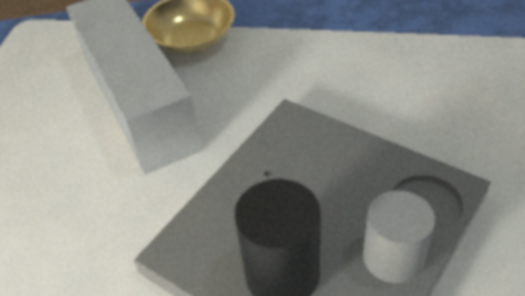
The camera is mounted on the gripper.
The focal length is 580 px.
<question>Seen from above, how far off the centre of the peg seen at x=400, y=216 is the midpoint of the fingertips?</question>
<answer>16.6 cm.</answer>
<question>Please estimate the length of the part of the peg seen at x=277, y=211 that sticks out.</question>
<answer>6.1 cm.</answer>
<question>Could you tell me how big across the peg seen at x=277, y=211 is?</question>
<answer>4.5 cm.</answer>
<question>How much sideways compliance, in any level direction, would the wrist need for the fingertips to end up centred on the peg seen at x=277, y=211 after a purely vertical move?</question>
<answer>14.4 cm.</answer>
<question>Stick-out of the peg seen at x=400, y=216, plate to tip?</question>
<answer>4.1 cm.</answer>
